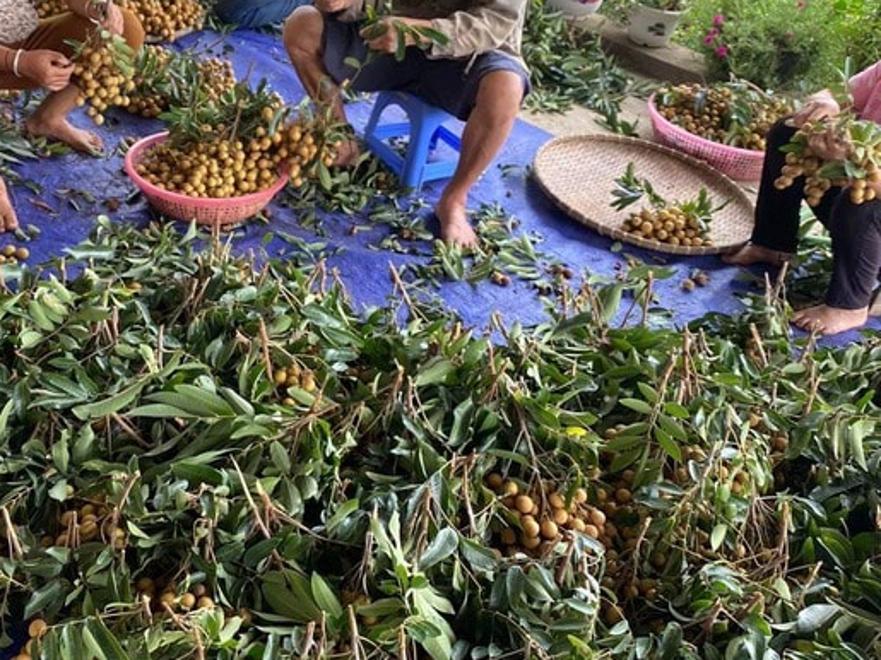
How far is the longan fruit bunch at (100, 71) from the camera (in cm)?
267.8
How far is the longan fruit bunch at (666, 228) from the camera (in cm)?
304.5
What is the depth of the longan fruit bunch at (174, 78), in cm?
319.1
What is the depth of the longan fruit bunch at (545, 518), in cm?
155.5
